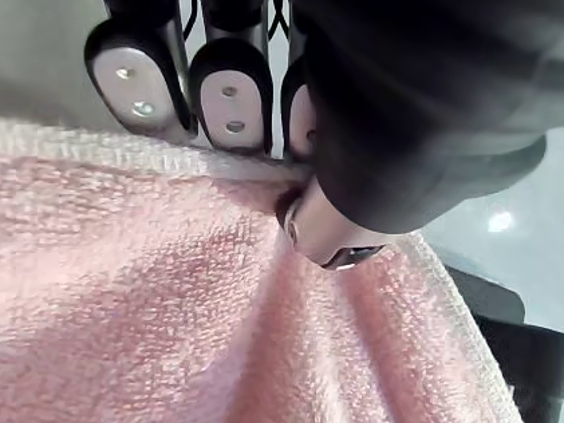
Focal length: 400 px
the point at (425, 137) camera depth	6.0 cm.
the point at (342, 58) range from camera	6.1 cm.
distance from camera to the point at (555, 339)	11.4 cm.
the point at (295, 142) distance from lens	9.7 cm.
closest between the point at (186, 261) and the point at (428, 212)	The point at (428, 212).
